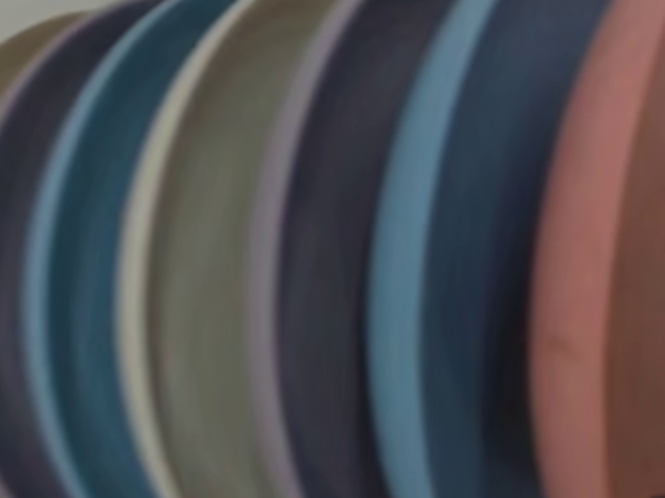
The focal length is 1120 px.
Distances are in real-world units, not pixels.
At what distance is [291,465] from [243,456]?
0.138ft

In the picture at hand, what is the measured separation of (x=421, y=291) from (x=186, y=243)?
0.077 meters

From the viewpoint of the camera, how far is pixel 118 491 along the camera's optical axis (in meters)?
0.296

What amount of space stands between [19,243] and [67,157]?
0.038 metres

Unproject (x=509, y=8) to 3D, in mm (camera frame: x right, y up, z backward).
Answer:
(38, 51, -247)

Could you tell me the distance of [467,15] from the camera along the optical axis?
232 millimetres

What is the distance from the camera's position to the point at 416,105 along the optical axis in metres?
0.230

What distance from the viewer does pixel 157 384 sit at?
269 millimetres

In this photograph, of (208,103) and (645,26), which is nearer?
(645,26)

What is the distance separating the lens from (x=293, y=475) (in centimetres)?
24.4

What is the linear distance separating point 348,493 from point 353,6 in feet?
0.360

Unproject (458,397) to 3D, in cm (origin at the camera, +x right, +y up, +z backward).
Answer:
(2.7, -3.2, -24.1)

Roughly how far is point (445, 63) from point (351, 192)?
0.041m

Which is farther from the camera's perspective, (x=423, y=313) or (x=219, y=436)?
(x=219, y=436)

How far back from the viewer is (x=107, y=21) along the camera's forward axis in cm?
32.1

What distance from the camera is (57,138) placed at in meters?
0.312

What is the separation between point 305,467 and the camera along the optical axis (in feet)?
0.805

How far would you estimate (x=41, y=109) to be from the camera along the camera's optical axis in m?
0.314

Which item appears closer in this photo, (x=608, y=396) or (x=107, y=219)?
(x=608, y=396)

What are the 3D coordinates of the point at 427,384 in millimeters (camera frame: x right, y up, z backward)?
(19, -28, -227)
